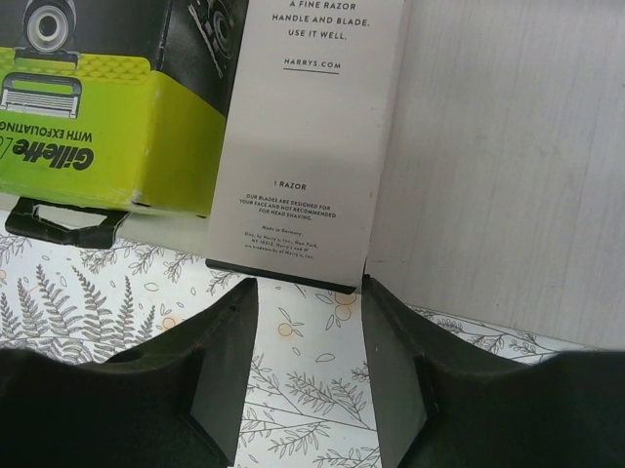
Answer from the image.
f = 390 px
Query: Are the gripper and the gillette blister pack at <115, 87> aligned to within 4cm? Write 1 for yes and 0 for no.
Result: 0
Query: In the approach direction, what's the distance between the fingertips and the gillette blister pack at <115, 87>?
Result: around 38mm
